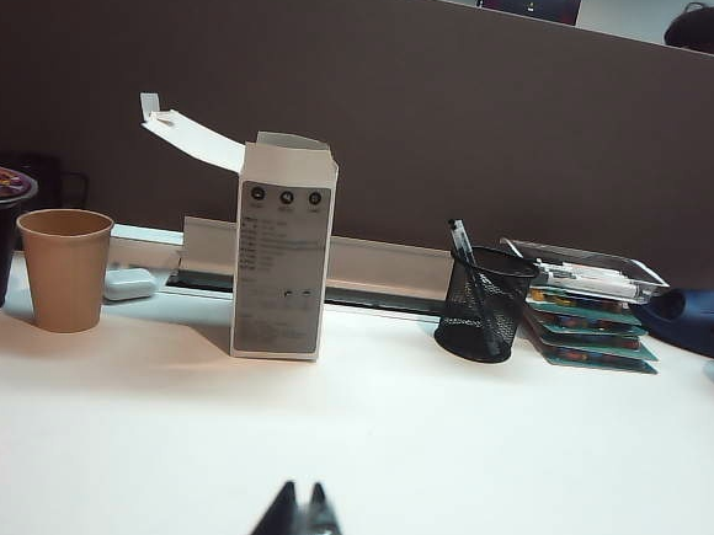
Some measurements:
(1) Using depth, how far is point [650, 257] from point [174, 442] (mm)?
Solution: Approx. 703 mm.
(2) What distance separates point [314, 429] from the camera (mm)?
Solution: Approx. 418 mm.
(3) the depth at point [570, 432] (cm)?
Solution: Approx. 47.2 cm.
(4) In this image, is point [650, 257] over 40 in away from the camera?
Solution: No.
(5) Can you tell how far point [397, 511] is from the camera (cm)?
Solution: Approx. 35.4 cm.
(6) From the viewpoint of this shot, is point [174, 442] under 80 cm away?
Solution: Yes.
